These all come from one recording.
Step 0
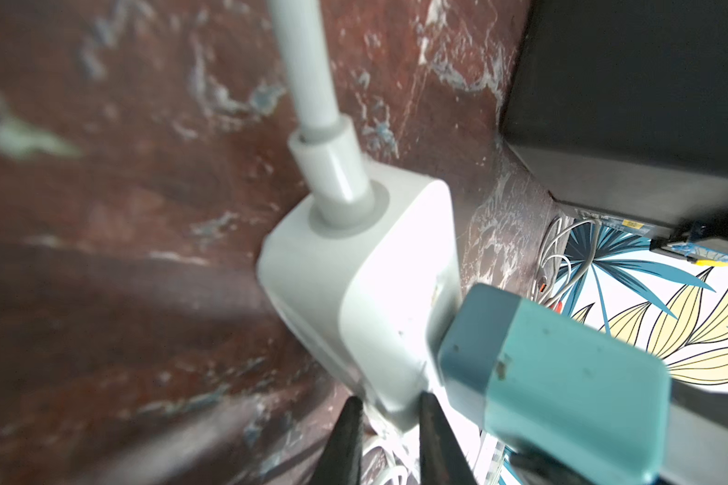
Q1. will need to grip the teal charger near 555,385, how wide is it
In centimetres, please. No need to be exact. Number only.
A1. 3

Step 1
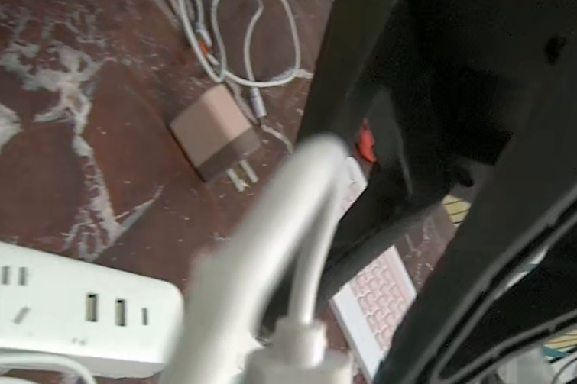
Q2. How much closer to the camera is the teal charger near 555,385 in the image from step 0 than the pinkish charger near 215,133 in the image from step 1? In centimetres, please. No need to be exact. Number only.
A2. 25

